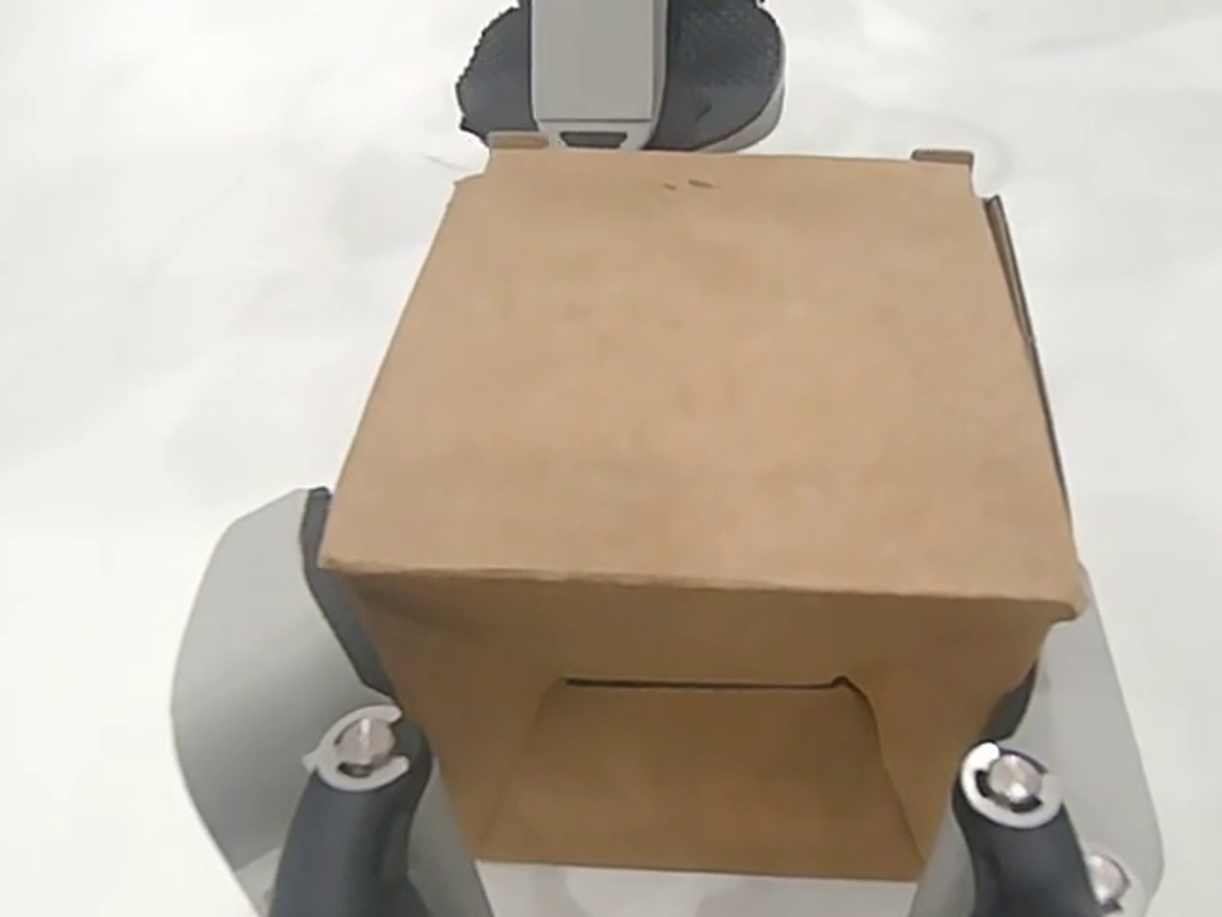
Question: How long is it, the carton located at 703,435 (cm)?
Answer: 11.4 cm

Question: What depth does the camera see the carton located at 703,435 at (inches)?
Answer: 4.0 in

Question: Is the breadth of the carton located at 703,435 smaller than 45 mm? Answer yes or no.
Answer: no

